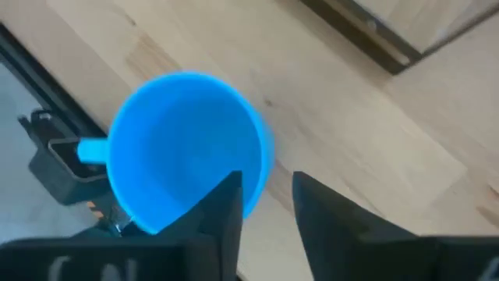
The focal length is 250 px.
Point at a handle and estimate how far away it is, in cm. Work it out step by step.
Position in the image: (92, 147)
Opposite edges: (92, 138), (92, 163)
Size in pixels = 163 - 138 = 25 px
Actual size ≈ 1.6 cm
Distance from the camera = focal length · actual size / size in pixels = 250 · 1.6 / 25 = 16.0 cm
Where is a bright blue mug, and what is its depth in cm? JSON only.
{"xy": [189, 133], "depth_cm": 17.9}
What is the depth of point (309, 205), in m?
0.09
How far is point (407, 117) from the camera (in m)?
0.19
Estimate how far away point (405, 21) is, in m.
0.15
